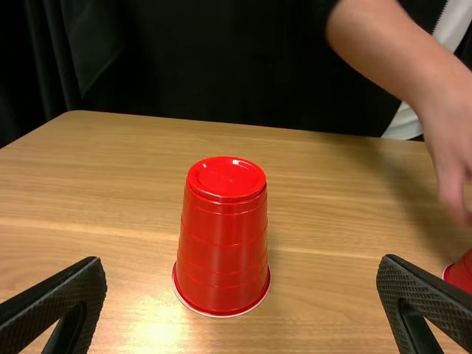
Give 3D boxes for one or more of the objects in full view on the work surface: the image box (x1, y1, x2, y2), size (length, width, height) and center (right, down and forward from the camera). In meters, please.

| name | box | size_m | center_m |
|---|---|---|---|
| red plastic cup | [173, 156, 271, 317] | [0.073, 0.070, 0.114] | [-0.007, 0.055, 0.241] |

